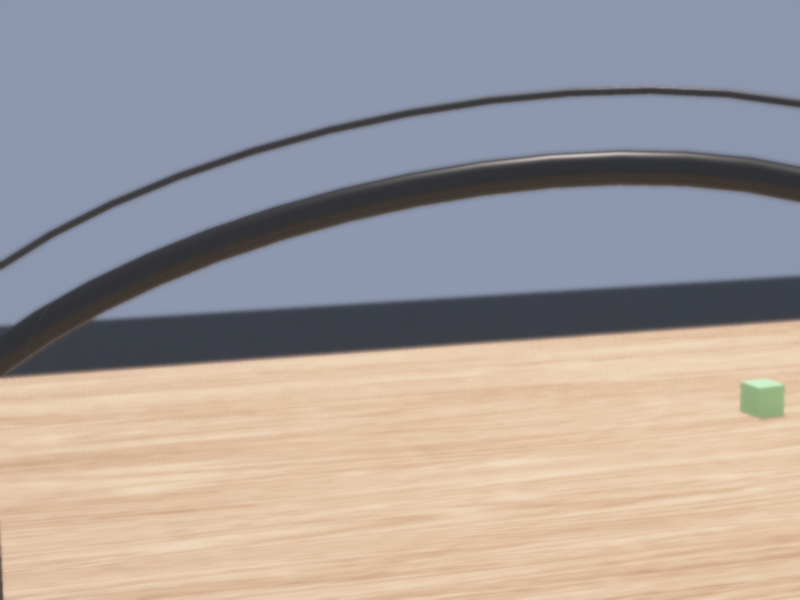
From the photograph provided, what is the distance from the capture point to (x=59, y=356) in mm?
4642

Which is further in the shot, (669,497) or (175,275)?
(669,497)

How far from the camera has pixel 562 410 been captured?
104.8 cm

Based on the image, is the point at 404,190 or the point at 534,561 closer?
the point at 404,190

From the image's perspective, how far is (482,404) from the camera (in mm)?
1062

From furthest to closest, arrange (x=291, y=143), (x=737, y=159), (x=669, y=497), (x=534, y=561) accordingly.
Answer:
(x=669, y=497) > (x=534, y=561) > (x=291, y=143) > (x=737, y=159)

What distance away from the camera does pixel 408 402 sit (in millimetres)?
1067

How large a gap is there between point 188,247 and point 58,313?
5.1 centimetres

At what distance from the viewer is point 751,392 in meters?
1.032

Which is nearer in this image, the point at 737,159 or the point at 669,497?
the point at 737,159

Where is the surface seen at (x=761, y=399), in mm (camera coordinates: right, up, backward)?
(202, -56, -1027)

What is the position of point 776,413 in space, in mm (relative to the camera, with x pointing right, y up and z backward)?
(212, -64, -1033)

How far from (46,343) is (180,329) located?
172.18 inches

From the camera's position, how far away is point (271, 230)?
2.101ft

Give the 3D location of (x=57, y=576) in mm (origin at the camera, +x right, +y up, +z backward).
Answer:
(-142, -114, -761)

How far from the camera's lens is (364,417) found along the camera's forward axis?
103.2 centimetres

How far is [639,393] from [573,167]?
473 millimetres

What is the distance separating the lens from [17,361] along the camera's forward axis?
25.28 inches

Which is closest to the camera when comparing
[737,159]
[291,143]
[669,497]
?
[737,159]

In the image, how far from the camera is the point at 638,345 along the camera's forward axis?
122.9 cm

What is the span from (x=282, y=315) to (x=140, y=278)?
4.559 meters

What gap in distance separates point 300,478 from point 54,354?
3.849 metres

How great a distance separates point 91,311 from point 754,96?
0.802 ft
